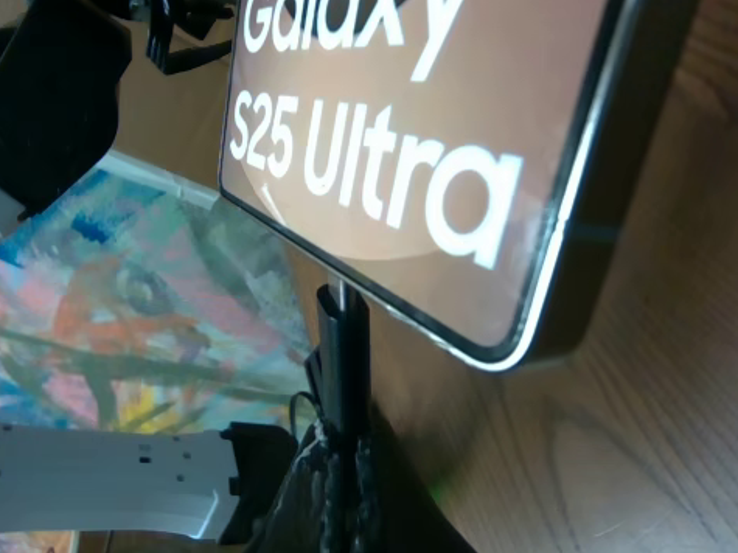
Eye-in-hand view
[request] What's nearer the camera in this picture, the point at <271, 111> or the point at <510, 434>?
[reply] The point at <271, 111> is closer.
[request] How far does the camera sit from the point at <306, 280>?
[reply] It's 733 millimetres away.
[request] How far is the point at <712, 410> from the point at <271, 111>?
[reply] approx 321 millimetres
